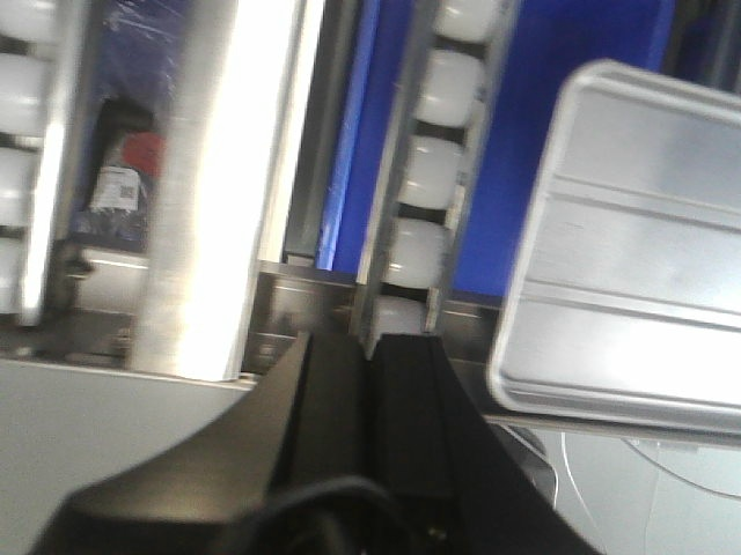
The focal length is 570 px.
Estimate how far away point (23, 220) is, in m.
0.224
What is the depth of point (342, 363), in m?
0.106
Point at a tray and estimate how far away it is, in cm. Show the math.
Pixel: (637, 243)
Edges: (609, 433), (646, 72)
Size in pixels = √((646 − 609)² + (433 − 72)²) = 363 px
True size ≈ 15.2 cm
Distance from the camera = focal length × true size ÷ size in pixels = 570 × 15.2 ÷ 363 = 23.9 cm
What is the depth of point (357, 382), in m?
0.101
